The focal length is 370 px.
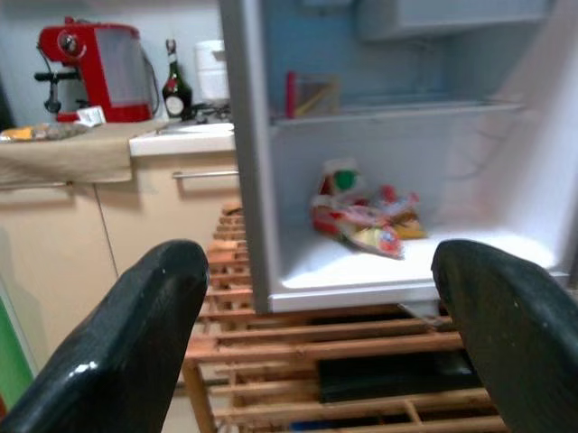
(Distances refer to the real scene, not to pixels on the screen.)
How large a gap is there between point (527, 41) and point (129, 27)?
3.418 feet

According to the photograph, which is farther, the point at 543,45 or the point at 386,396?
the point at 386,396

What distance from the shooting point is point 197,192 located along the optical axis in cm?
87.7

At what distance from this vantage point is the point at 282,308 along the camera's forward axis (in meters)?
0.466

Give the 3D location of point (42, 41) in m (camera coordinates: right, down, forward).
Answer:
(-0.688, -0.492, 1.008)

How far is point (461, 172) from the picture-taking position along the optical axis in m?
0.620

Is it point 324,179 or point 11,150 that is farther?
point 11,150

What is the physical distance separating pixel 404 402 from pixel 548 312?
56.0 cm

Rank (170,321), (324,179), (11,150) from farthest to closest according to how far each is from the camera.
(11,150), (324,179), (170,321)

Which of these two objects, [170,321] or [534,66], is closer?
[170,321]

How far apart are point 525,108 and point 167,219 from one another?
2.487 feet

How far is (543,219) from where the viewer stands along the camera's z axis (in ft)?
1.558

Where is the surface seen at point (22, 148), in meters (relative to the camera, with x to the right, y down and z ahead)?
(-0.599, -0.156, 0.810)

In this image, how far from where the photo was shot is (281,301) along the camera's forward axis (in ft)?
1.518

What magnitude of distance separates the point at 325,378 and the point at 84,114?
995 millimetres

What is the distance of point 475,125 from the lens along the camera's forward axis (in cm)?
57.6

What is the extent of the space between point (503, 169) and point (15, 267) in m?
1.092

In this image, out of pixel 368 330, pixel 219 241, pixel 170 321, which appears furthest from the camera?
pixel 219 241

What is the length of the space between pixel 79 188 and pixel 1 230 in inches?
8.81

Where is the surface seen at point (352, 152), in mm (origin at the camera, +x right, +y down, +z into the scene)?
(100, -105, 582)

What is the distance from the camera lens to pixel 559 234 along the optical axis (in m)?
0.452

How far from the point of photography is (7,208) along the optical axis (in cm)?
85.9

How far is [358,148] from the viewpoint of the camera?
58.1 centimetres
